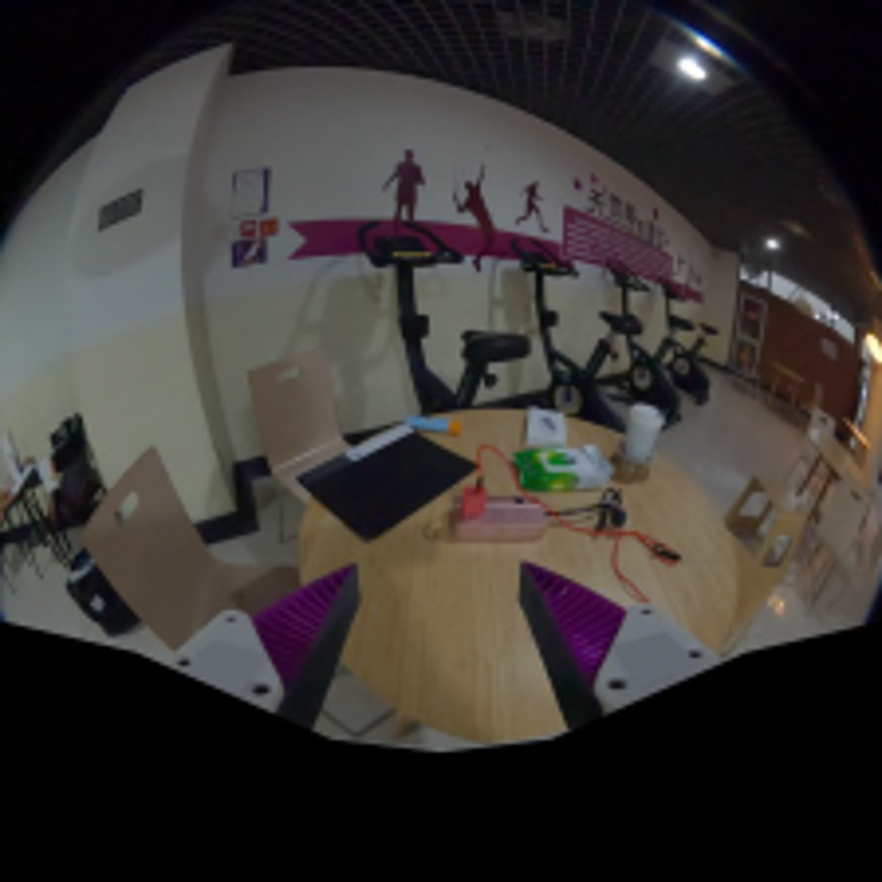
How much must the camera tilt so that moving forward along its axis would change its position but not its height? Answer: 30°
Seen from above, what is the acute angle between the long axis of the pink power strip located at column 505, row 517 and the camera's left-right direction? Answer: 1°
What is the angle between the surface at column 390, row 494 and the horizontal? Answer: 4°
